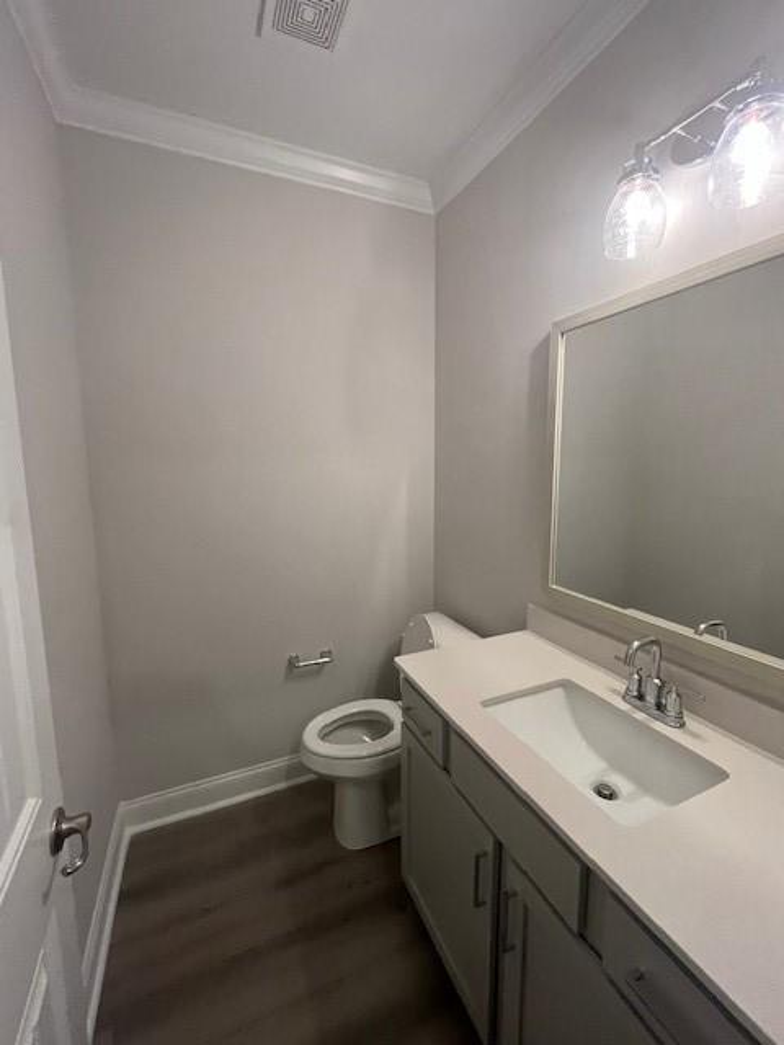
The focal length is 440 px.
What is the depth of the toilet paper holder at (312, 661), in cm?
198.4
